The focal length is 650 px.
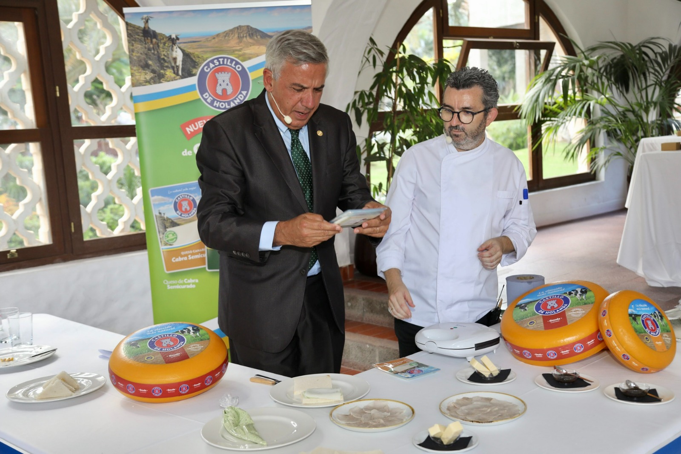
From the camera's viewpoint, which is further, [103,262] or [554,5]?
[554,5]

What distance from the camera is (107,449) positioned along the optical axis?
1.38 m

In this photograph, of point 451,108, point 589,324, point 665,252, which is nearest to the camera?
point 589,324

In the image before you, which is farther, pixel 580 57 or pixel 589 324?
pixel 580 57

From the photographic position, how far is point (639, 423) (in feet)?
4.47

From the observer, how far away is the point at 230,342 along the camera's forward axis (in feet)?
7.48

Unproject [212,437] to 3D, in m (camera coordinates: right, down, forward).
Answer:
(-0.27, 0.44, 1.35)

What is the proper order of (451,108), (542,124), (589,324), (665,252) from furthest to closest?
1. (542,124)
2. (665,252)
3. (451,108)
4. (589,324)

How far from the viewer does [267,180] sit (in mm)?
2090

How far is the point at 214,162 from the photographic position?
6.79ft

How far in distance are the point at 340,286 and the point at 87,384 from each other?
0.88 metres

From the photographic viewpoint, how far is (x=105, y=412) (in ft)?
5.21

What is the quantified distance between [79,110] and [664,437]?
4.07 m

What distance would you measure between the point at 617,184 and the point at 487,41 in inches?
130

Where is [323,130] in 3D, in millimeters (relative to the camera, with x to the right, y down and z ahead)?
(-58, -331, 2238)

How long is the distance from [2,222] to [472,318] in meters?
3.22

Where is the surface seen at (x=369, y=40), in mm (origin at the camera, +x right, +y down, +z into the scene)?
(253, -1619, 5637)

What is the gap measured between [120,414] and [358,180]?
1139 mm

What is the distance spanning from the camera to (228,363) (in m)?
1.80

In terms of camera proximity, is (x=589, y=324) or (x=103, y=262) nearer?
(x=589, y=324)

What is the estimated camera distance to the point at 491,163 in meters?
2.26

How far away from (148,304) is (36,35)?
1889mm

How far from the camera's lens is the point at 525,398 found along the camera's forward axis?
4.98 ft
